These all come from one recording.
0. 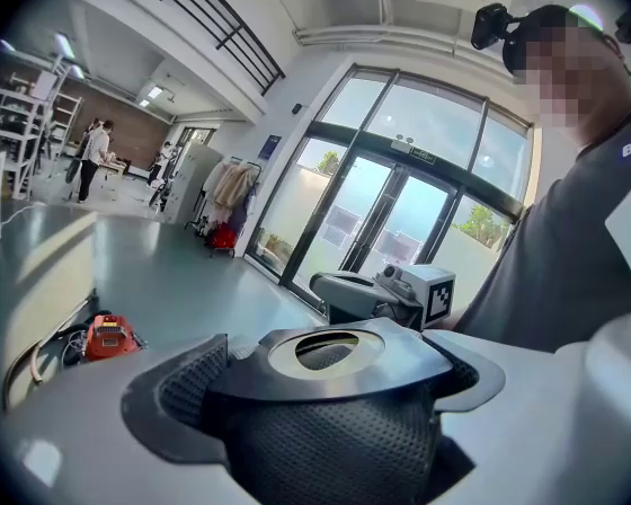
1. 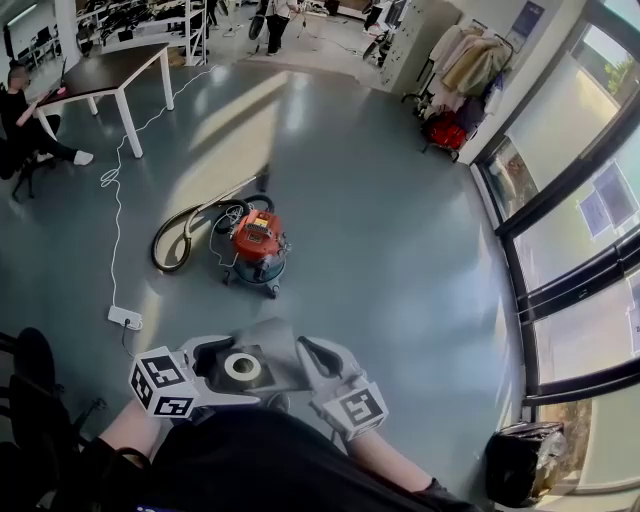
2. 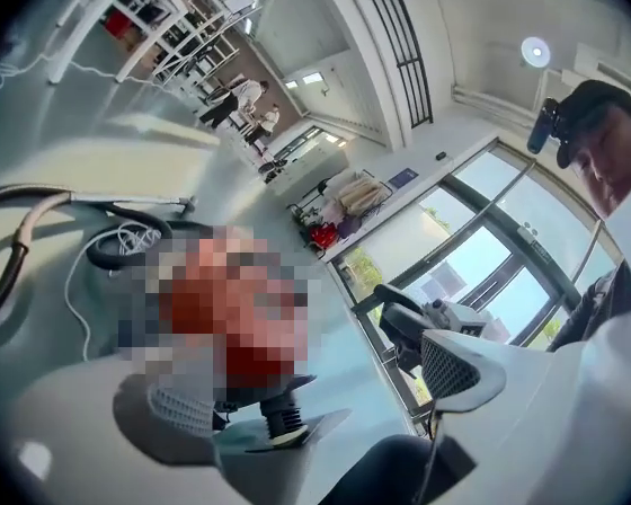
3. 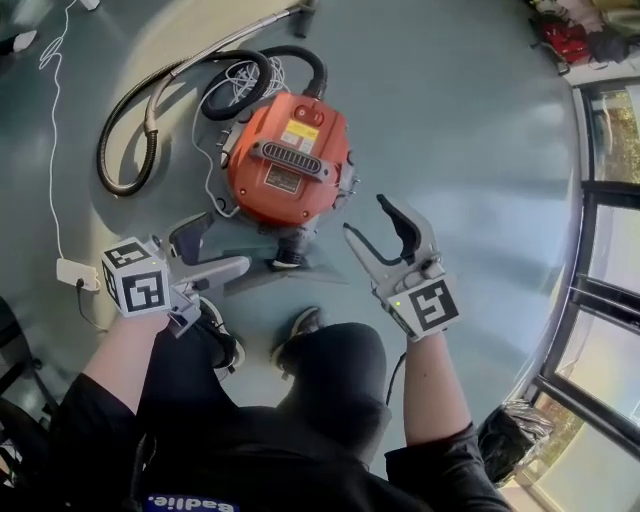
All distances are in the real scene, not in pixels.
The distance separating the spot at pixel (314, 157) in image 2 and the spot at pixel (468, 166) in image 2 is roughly 9.6 ft.
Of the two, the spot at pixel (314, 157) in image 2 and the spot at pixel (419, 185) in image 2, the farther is the spot at pixel (314, 157) in image 2.
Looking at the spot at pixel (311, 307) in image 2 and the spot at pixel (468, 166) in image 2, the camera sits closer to the spot at pixel (311, 307) in image 2.
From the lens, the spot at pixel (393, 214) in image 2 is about 8.6 ft away.
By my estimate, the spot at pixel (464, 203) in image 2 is 6.7 ft from the camera.
